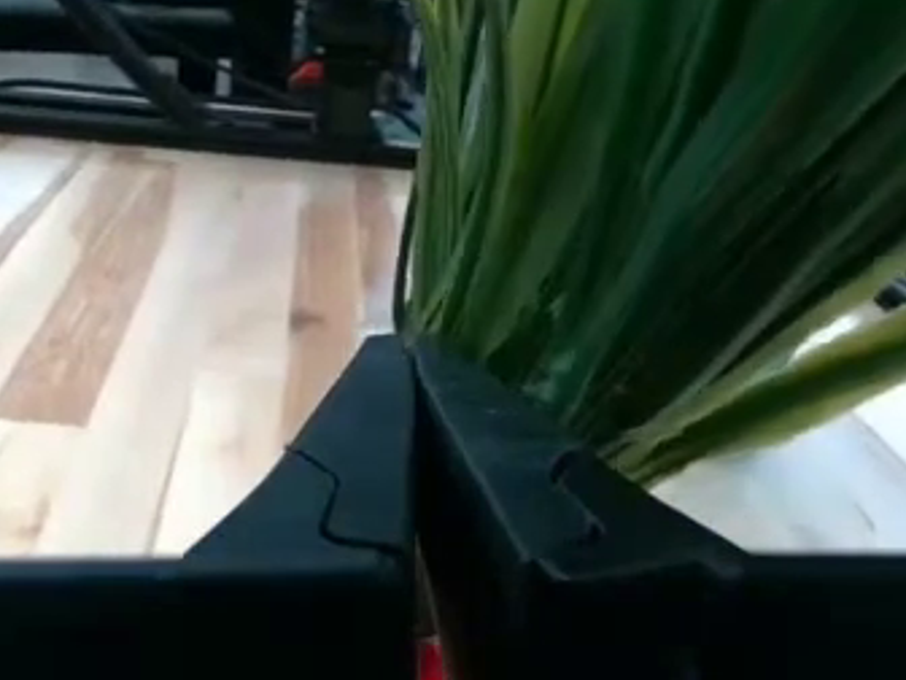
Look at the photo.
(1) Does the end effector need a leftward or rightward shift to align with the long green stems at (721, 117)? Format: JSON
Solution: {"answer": "right"}
